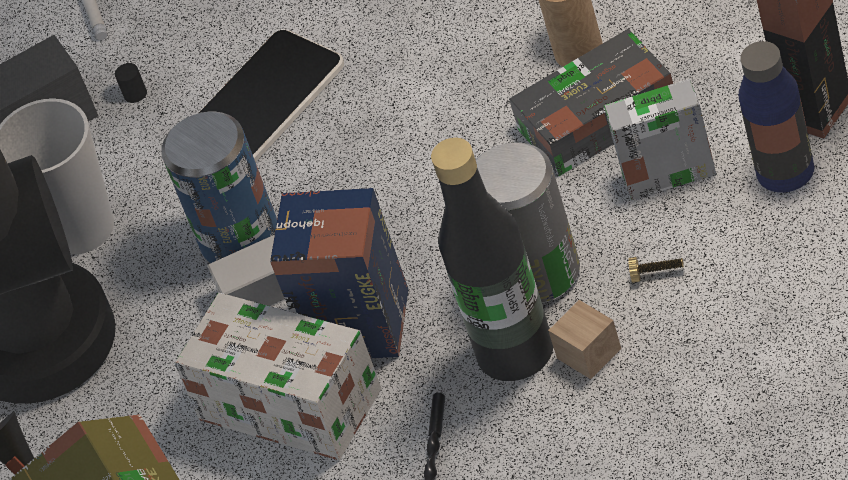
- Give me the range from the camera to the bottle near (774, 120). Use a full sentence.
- The camera is separated from the bottle near (774, 120) by 280 centimeters.
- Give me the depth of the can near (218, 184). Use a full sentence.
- The can near (218, 184) has a depth from the camera of 286 centimeters.
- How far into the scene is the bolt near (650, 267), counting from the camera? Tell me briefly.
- The depth of the bolt near (650, 267) is 283 centimeters.
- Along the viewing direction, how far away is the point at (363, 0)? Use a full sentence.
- The point at (363, 0) appears at a camera distance of 310 centimeters.
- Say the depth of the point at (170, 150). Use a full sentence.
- The camera's distance to the point at (170, 150) comes out to 286 centimeters.
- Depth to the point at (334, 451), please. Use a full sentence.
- Judging by eye, the point at (334, 451) is 278 centimeters from the camera.
